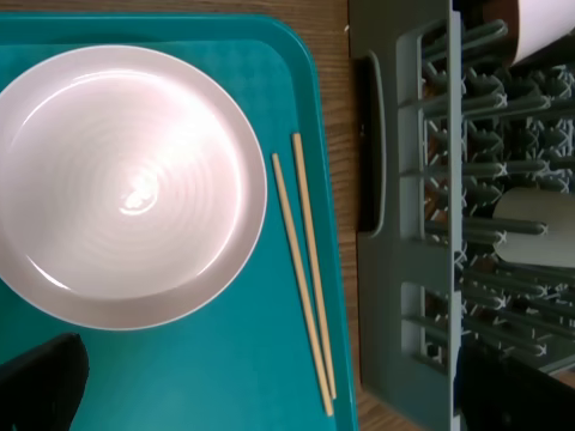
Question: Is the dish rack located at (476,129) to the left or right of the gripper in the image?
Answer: right

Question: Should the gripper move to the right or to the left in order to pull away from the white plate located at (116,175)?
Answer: right

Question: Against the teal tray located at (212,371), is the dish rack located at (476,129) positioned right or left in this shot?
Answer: right

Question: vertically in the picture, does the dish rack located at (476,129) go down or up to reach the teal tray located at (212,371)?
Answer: down

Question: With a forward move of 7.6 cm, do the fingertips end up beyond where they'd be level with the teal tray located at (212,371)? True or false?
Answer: false

